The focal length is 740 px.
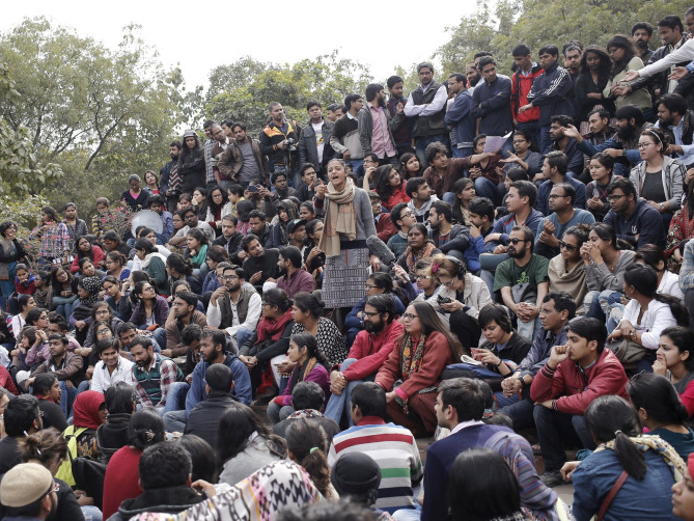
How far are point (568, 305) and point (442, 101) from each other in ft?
20.4

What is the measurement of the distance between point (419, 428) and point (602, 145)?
4675mm

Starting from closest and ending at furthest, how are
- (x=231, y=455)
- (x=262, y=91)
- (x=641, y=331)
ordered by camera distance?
(x=231, y=455)
(x=641, y=331)
(x=262, y=91)

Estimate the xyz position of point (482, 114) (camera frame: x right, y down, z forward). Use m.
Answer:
(2.02, -2.17, 11.13)

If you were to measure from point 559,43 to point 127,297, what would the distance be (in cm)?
1394

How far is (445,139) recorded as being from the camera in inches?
469

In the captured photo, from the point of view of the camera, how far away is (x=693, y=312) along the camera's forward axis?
19.7ft

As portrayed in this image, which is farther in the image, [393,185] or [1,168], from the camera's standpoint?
[1,168]

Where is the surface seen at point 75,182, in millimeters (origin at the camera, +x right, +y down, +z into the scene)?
(-10025, -2889, 27296)

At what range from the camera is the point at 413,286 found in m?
8.29

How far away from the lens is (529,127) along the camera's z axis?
10.7 metres

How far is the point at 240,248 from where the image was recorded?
11046 mm

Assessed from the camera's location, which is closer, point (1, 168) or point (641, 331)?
point (641, 331)

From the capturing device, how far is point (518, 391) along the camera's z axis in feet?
20.2

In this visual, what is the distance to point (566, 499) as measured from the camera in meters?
5.44

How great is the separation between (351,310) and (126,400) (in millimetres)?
3272

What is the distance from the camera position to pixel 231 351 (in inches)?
315

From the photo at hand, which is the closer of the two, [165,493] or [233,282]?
[165,493]

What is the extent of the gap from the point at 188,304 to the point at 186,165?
623 centimetres

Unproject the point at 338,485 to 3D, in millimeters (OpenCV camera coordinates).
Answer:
(-45, 1214, 4023)

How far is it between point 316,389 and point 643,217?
382 centimetres

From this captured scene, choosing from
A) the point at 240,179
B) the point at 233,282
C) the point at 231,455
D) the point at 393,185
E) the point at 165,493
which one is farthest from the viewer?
the point at 240,179

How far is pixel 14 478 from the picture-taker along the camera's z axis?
401cm
